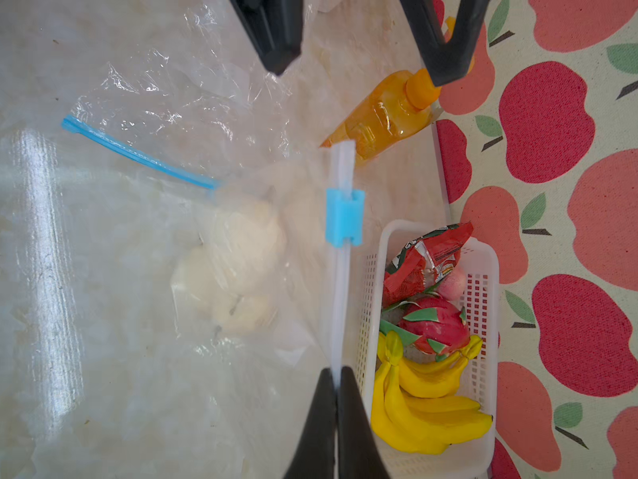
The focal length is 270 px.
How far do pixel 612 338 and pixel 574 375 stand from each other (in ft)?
0.308

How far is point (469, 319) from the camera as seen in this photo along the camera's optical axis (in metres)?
0.509

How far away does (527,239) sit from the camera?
489mm

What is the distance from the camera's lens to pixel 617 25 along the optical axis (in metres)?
0.343

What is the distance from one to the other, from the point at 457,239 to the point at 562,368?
0.340 metres

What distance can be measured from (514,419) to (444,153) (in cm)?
56.7

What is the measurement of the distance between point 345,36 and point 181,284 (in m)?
0.511

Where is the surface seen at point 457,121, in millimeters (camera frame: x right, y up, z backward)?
(313, 248, -578)

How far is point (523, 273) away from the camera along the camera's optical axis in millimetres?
503

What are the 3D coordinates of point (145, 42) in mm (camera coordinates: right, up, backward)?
(-241, 257, -379)

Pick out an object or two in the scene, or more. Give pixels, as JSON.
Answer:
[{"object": "blue slider", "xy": [344, 216]}]

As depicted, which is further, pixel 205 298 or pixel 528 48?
pixel 528 48

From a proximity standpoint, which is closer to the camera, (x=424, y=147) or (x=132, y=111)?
(x=132, y=111)

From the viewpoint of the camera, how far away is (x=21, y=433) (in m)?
0.310

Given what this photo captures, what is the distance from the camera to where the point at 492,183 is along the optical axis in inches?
20.81

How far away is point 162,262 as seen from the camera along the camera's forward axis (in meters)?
0.370

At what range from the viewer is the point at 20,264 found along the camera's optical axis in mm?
317

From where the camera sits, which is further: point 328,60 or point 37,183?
point 328,60
